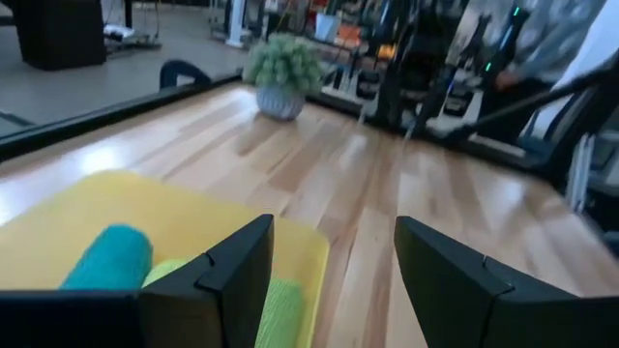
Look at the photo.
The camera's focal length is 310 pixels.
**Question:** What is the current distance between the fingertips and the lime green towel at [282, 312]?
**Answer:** 107 mm

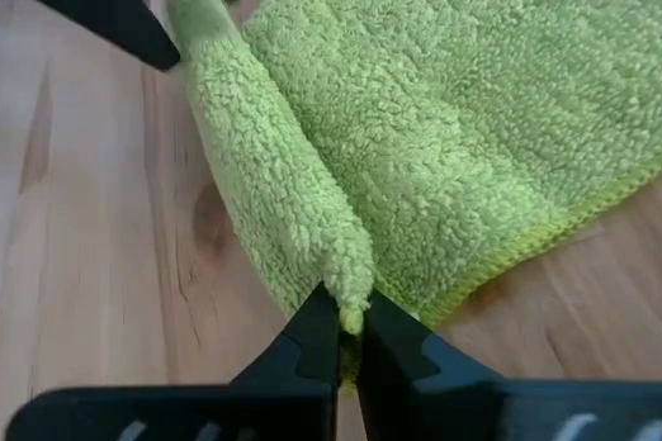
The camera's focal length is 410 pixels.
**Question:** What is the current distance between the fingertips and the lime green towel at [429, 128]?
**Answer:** 53 mm

